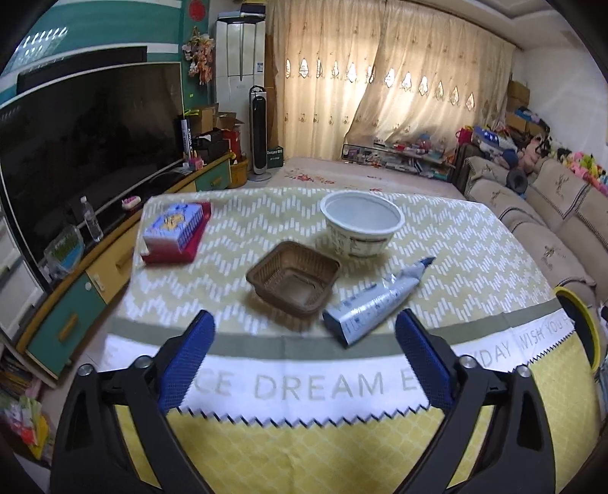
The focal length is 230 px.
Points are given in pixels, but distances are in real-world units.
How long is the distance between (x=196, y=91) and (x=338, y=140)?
5.505 feet

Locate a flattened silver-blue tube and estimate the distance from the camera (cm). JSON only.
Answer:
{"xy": [374, 304], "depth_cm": 18.5}

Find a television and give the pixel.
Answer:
(87, 141)

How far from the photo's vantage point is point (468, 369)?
0.184ft

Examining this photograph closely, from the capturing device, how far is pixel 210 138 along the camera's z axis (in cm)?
163.5

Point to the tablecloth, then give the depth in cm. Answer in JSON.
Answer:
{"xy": [437, 243], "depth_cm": 28.9}

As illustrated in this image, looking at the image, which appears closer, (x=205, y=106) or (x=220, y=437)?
(x=220, y=437)

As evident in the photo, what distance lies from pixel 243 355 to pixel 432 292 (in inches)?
7.78

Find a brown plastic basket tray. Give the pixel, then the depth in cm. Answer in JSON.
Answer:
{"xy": [293, 279], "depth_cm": 21.7}

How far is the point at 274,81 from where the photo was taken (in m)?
2.183

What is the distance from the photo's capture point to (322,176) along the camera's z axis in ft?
6.412

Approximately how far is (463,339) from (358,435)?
135mm

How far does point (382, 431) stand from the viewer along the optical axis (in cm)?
11.8

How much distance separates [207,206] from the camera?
0.310 metres

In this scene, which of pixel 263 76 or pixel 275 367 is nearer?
pixel 275 367

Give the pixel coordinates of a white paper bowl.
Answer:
(361, 222)

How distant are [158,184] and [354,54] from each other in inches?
93.61

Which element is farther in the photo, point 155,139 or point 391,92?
point 391,92

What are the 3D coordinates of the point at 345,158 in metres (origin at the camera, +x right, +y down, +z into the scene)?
(0.474, -0.984, 2.338)

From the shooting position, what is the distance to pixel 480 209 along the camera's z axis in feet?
1.149

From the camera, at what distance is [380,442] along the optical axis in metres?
0.111

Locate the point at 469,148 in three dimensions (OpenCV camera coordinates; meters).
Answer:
(1.716, -1.050, 1.762)
